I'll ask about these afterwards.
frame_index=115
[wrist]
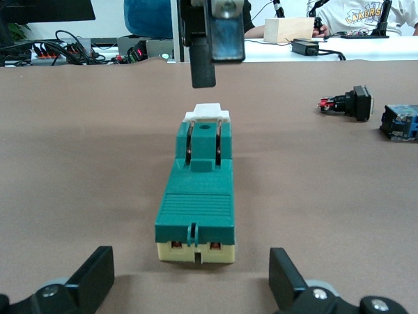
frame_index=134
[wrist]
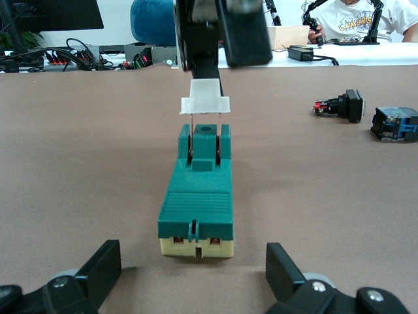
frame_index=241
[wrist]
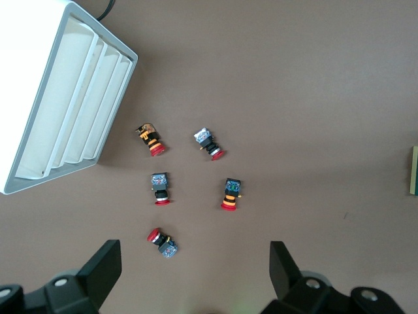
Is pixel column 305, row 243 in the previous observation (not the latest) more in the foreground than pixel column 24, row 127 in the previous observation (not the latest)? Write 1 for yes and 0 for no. 1
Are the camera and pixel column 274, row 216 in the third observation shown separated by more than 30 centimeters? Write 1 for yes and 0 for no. 1
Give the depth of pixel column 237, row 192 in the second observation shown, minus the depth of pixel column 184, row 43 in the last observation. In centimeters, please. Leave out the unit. -38.5
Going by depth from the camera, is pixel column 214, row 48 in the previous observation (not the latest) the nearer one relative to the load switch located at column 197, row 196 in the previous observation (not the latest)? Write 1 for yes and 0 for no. 0
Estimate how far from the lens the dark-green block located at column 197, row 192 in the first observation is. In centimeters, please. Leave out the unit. 16.6
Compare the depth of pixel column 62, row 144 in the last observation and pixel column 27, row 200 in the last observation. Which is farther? pixel column 27, row 200 in the last observation
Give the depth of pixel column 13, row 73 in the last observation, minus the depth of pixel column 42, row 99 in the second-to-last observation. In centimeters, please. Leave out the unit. -13.3
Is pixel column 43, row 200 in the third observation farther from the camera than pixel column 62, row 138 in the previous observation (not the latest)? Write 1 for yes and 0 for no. 1
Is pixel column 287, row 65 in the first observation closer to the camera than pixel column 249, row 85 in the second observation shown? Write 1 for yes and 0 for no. 0
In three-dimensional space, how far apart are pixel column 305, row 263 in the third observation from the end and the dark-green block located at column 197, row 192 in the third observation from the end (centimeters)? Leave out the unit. 7.5
